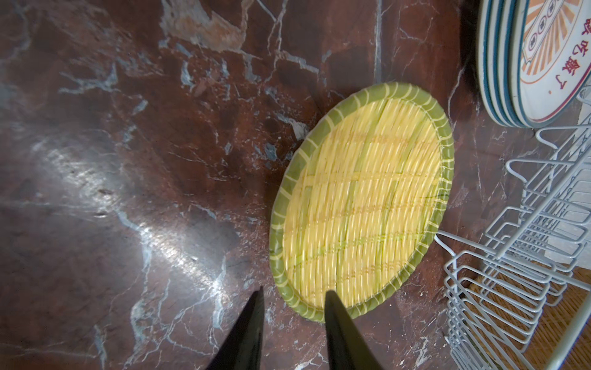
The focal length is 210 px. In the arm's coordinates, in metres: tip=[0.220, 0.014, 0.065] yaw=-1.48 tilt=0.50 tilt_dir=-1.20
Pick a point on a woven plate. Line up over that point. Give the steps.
Woven plate: pixel (364, 193)
Spot straight below the gripper: (268, 257)
Offset right in the picture: about 0.088 m
Offset up in the picture: about 0.018 m
Picture right, in the arm's axes = (cos(yaw), sin(yaw)) = (cos(-1.48), sin(-1.48)) = (0.091, -0.996)
Picture up, in the arm's axes = (-sin(yaw), cos(yaw)) = (0.996, 0.091)
Move = offset right * picture right + offset up * picture up = 0.088 * (0.091, -0.996) + 0.018 * (0.996, 0.091) = (0.026, -0.086) m
Target = tip + move = (0.220, 0.014) + (0.026, -0.086) = (0.246, -0.072) m
Length of the move = sqrt(0.026^2 + (-0.086)^2) = 0.090 m
Lined up already (within 0.02 m)? 0.090 >= 0.02, so no
